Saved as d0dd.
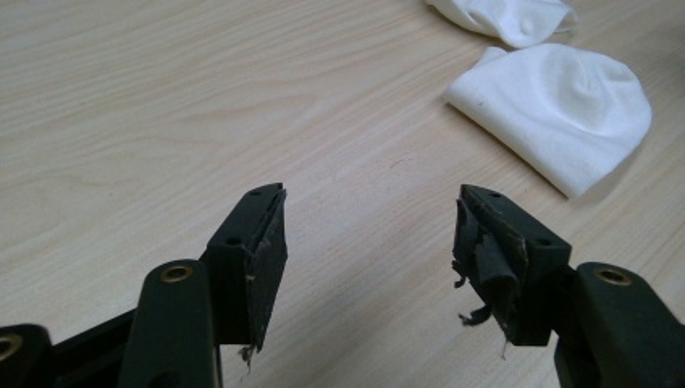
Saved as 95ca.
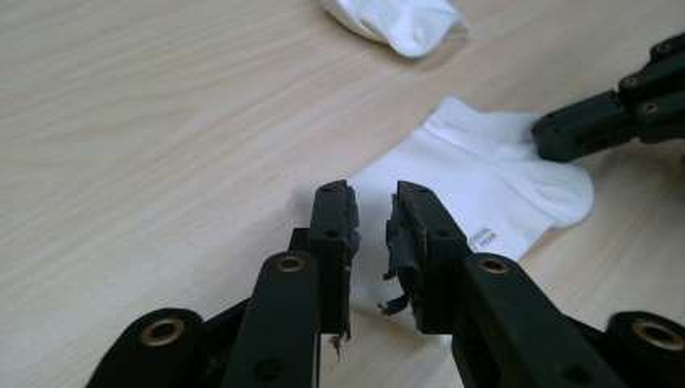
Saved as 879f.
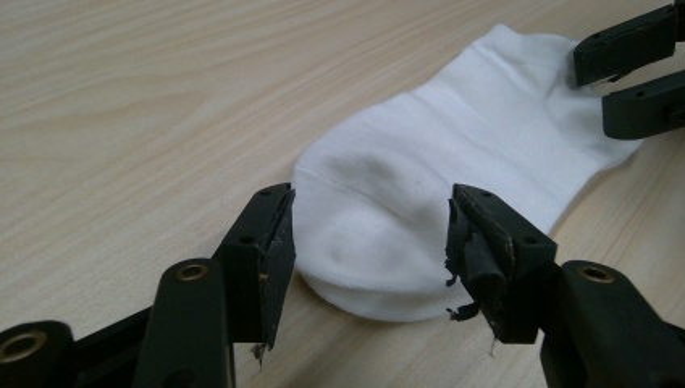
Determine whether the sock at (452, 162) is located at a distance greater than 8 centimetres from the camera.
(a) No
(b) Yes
b
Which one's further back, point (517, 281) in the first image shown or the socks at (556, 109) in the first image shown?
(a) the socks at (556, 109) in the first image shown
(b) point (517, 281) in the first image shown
a
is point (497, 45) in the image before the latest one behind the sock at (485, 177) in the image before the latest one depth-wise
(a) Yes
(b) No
a
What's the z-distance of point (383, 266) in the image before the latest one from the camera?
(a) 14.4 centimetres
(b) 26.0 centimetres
a
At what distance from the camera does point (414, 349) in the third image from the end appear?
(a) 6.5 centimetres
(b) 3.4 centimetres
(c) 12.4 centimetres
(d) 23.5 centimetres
c
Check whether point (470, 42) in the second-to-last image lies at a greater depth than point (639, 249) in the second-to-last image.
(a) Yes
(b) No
a
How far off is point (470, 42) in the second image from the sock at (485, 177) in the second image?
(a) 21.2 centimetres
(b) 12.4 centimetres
b
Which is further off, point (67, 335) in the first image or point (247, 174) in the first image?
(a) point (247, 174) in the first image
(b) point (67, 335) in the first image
a
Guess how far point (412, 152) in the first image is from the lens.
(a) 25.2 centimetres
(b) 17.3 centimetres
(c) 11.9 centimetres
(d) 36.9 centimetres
b
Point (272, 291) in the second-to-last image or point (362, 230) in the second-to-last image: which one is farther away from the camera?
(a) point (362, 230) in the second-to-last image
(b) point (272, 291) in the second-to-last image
a
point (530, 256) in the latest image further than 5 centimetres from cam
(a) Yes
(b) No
a
